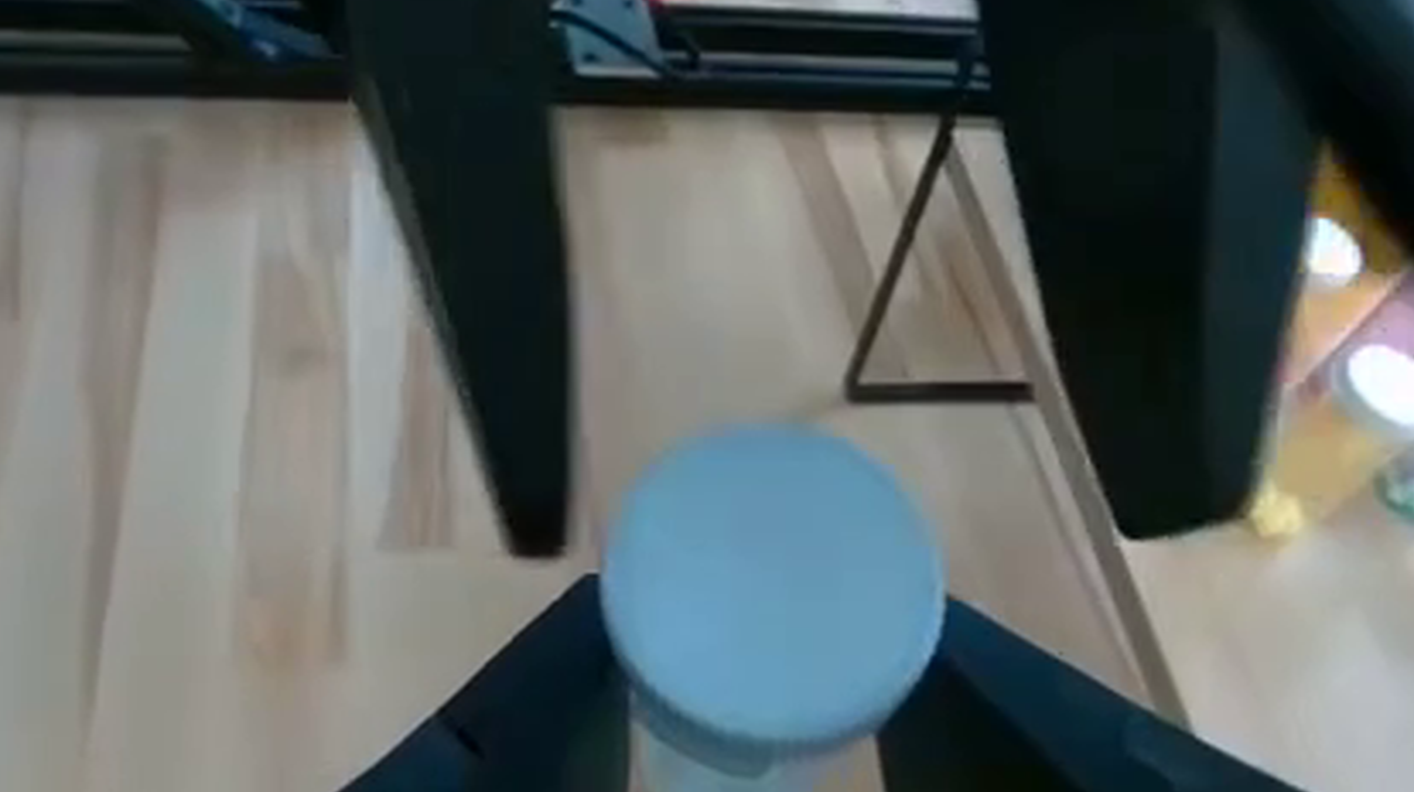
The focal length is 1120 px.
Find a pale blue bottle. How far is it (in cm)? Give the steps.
Position in the image: (759, 595)
Edges: (621, 659), (941, 576)
Apparent size = sqrt((941 - 621)**2 + (659 - 576)**2) = 331 px
True size ~ 2.5 cm
Distance from the camera = focal length * true size / apparent size = 1120 * 2.5 / 331 = 8.5 cm
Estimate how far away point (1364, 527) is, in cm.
33.4
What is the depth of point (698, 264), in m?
0.563
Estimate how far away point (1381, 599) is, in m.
0.318
